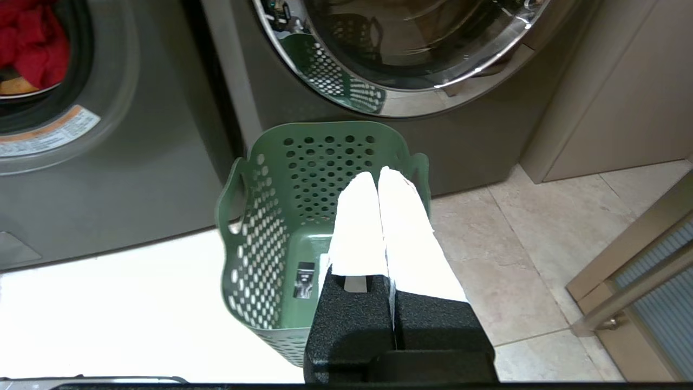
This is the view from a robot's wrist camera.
The range from the camera to the spot at pixel (157, 157) is 0.666 m.
The camera is separated from the spot at pixel (129, 41) by 0.516 m.
The range from the camera to the spot at pixel (14, 264) is 0.776 m.
The additional distance from the camera to the spot at pixel (96, 203), beyond the spot at pixel (178, 91), is 0.116 m.
The distance between the lens and the spot at pixel (311, 236) is 0.853 m.
The scene depth at the spot at pixel (600, 279) is 0.682 m.
